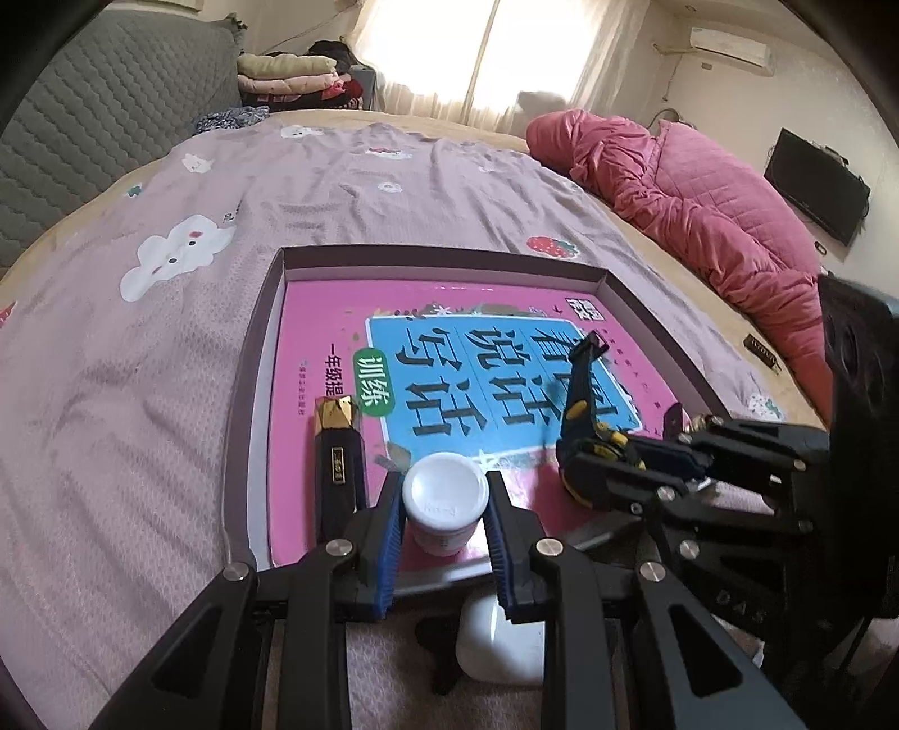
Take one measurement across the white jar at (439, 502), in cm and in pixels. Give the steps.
Physical size ≈ 2.4 cm
Edge pixels: (402, 489), (480, 517)
Size in the image = sqrt((480 - 402)^2 + (517 - 489)^2) = 83 px
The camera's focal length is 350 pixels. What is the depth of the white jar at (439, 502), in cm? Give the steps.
Depth = focal length * physical size / size in the image = 350 * 2.4 / 83 = 10.1 cm
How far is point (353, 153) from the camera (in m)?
0.50
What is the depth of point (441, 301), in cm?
25.0
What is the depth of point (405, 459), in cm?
15.8
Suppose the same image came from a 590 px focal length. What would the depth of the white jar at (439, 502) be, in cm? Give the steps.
Depth = focal length * physical size / size in the image = 590 * 2.4 / 83 = 17.1 cm
